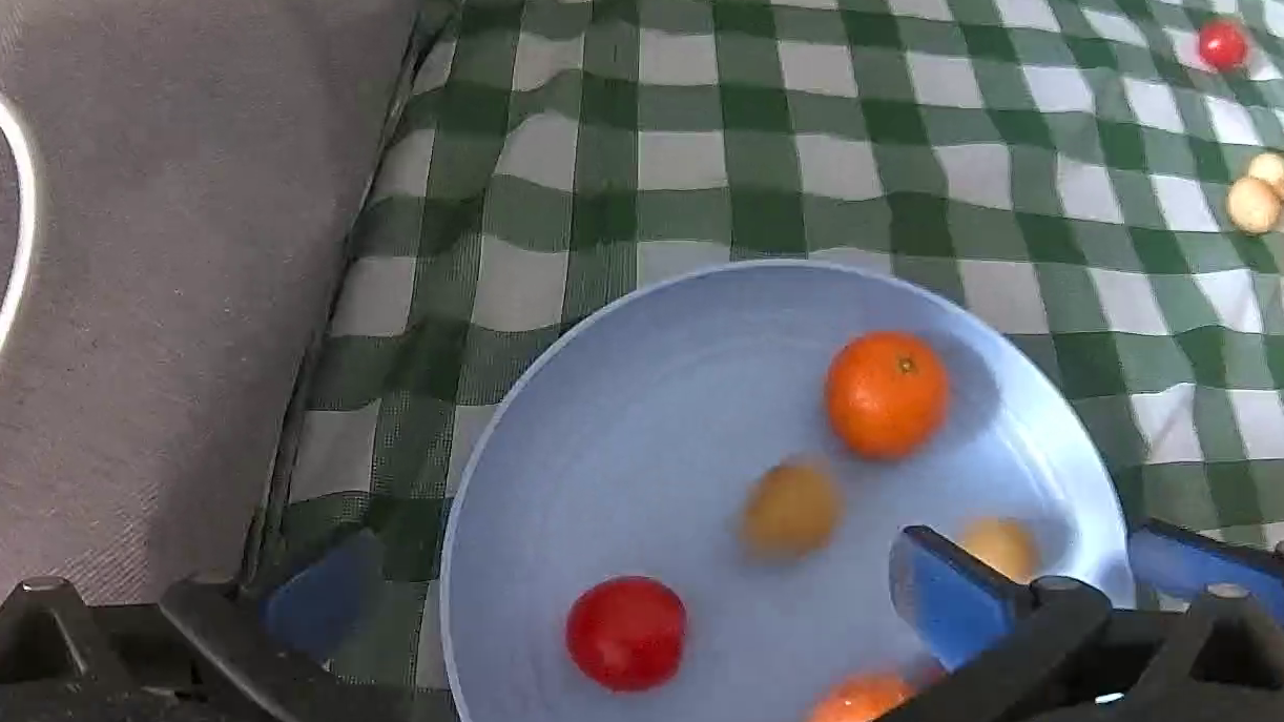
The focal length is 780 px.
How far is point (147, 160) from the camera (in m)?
0.148
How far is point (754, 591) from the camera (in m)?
0.210
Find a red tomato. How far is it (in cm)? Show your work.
Position in the image: (624, 633)
Edge pixels: (564, 634), (686, 634)
Size in the image = 686 − 564 = 122 px
Physical size ≈ 3.1 cm
Depth = focal length × physical size / size in the image = 780 × 3.1 / 122 = 19.8 cm
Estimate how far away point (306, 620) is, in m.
0.102
